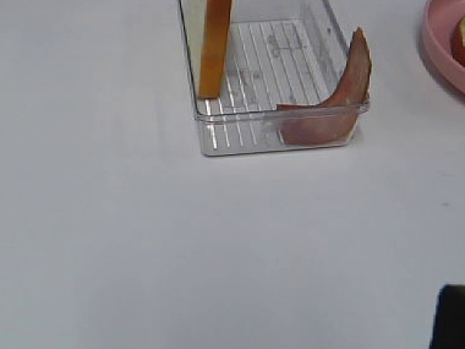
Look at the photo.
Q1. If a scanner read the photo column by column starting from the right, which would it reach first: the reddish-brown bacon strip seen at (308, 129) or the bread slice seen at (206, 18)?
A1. the reddish-brown bacon strip

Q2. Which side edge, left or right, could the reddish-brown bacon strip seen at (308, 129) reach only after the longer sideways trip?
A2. left

